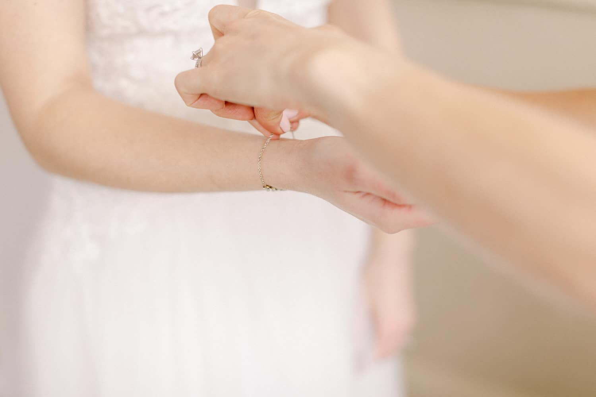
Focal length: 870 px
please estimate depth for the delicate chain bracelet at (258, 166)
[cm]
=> 81.1 cm.
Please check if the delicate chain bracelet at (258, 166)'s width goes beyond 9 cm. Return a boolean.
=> false
